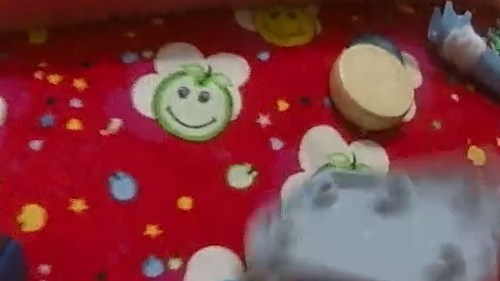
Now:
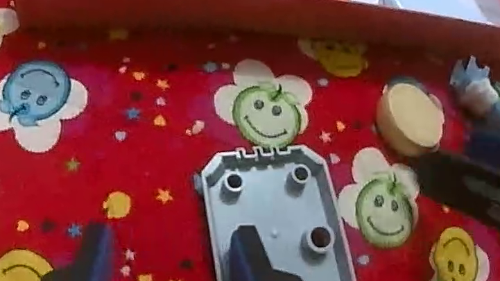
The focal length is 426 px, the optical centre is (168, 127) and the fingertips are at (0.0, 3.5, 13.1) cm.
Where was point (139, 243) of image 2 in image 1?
[54, 257]
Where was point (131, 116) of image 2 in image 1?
[46, 123]
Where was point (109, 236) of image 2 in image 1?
[14, 252]
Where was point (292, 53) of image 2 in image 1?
[228, 27]
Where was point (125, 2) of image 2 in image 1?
[35, 4]
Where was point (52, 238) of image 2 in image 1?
out of view
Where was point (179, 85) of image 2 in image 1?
[97, 83]
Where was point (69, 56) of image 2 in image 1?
out of view
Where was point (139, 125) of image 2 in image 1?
[54, 132]
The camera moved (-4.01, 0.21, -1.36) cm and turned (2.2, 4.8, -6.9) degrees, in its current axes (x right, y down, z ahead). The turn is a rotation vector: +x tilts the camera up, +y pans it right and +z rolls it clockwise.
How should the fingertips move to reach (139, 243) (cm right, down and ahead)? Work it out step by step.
In image 1: (54, 257)
Lens distortion: large, but it has little effect on this depth
Corrected for the turn = (54, 257) rotated by (-2.2, -4.8, 6.9) degrees = (-3, 262)
Shift in x = -3 - 139 = -142 px
Pixels from centre = -3 - 168 = -171 px
Depth = (focal length * move right - pixels from centre * move ahead) / shift = (426 * (-4.01) - (-171) * (-1.36)) / (-142) = (-1708.26 - 232.56) / (-142) = -1940.82 / (-142) = 13.7 cm
Right of the camera = (x - centre x) * depth / focal length = (139 - 168) * 13.7 / 426 = -0.9 cm
Down from the camera = (y - centre y) * depth / focal length = (243 - 127) * 13.7 / 426 = 3.7 cm
From the fingertips = (right, down, depth) - fingertips = (-0.9, 3.7, 13.7) - (0.0, 3.5, 13.1) = (-0.9, 0.2, 0.6) cm
Would the fingertips close on that exact spot? maybe
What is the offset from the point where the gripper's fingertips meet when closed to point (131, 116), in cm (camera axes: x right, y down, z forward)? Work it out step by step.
In image 1: (46, 123)
Lens distortion: small
Corrected for the turn = (46, 123) rotated by (-2.2, -4.8, 6.9) degrees = (7, 122)
Shift in x = 7 - 131 = -124 px
Pixels from centre = 7 - 168 = -161 px
Depth = (focal length * move right - pixels from centre * move ahead) / shift = (426 * (-4.01) - (-161) * (-1.36)) / (-124) = (-1708.26 - 218.96) / (-124) = -1927.22 / (-124) = 15.5 cm
Right of the camera = (x - centre x) * depth / focal length = (131 - 168) * 15.5 / 426 = -1.3 cm
Down from the camera = (y - centre y) * depth / focal length = (116 - 127) * 15.5 / 426 = -0.4 cm
From the fingertips = (right, down, depth) - fingertips = (-1.3, -0.4, 15.5) - (0.0, 3.5, 13.1) = (-1.3, -3.9, 2.4) cm
Would the fingertips close on that exact spot? no
